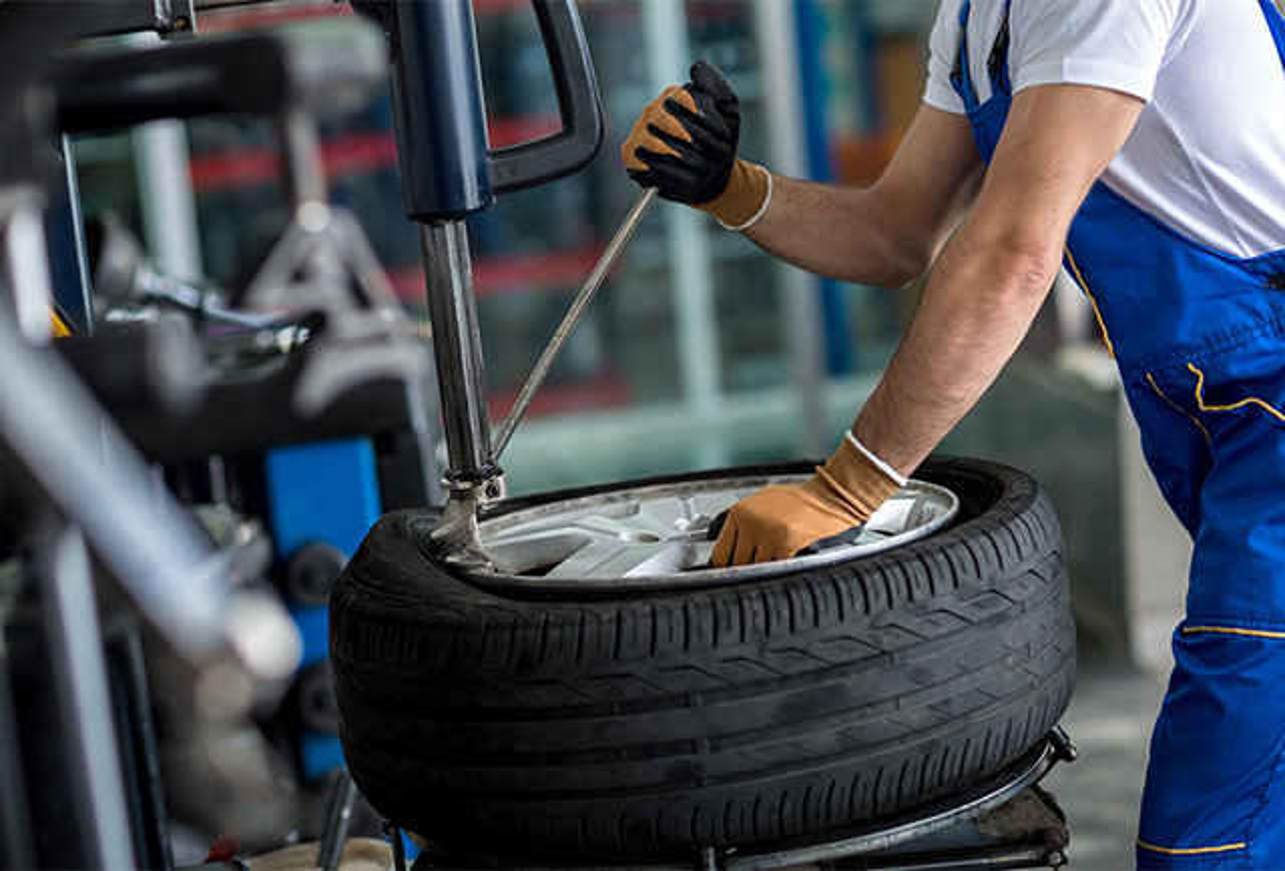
I want to know how far the car tire at x=703, y=687 is from the wheel rim at x=675, y=536. Give it in metres. Answer in JSON.
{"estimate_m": 0.36}
I'd like the distance from the camera to the tan leather glove at x=806, y=508. Give it in metres. Answer in JSON.
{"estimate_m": 1.78}
Judge whether the car tire at x=703, y=687 lies more than 1 meter away from the camera. Answer in JSON.
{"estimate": true}
Estimate the true distance between the tan leather glove at x=806, y=508 and the metal tire lever at x=573, y=318. Give it in metres. Answer in JSON.
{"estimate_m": 0.28}
Is the black work glove at x=697, y=149 less than 1 meter from the camera? Answer in JSON.
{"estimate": false}
What is the direct line distance between the surface at x=1033, y=645 and the black work glove at x=697, y=149 (metres)? Answer in JSON.
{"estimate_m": 0.69}
Is the surface at x=1143, y=300 farther from the camera than the surface at x=778, y=667, or is it the other way around? Answer in JSON.
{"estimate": "surface at x=1143, y=300"}
